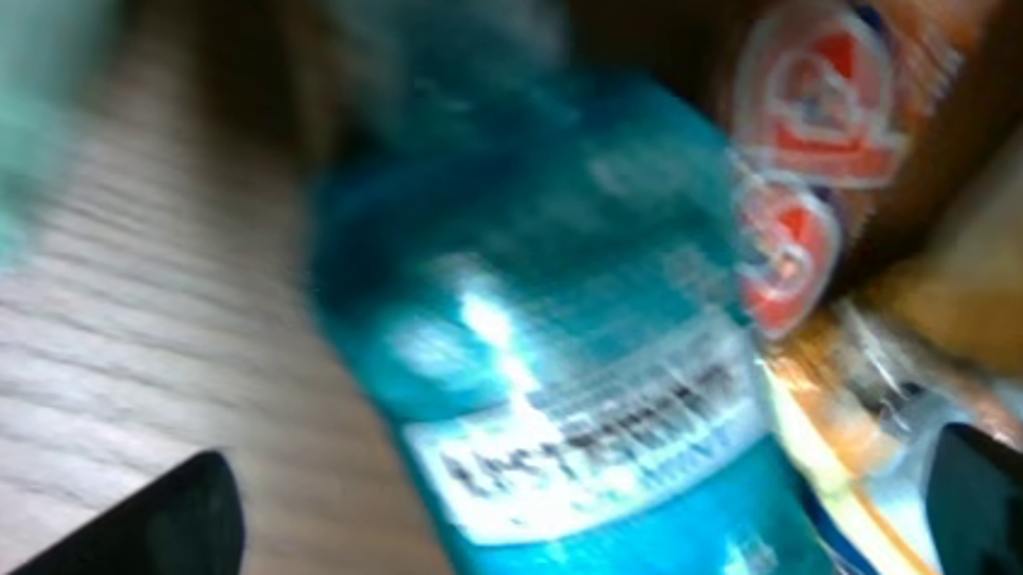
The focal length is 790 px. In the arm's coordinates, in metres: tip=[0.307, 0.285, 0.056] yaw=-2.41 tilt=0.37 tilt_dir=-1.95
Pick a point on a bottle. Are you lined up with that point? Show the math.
Bottle: pixel (529, 311)
Where the gripper would land: (506, 409)
Offset right in the picture ≈ 0.004 m
Offset up in the picture ≈ 0.015 m
Picture right, in the arm's axes = (cos(yaw), sin(yaw)) = (cos(-2.41), sin(-2.41)) = (-0.744, -0.668)
Picture up, in the arm's axes = (-sin(yaw), cos(yaw)) = (0.668, -0.744)
Move = offset right × picture right + offset up × picture up = 0.004 × (-0.744, -0.668) + 0.015 × (0.668, -0.744) = (0.007, -0.014) m
Goal = tip + move = (0.307, 0.285) + (0.007, -0.014) = (0.314, 0.271) m
Length of the move = √(0.007² + (-0.014)²) = 0.016 m
Lined up (within 0.02 m)? 0.016 < 0.02, so yes
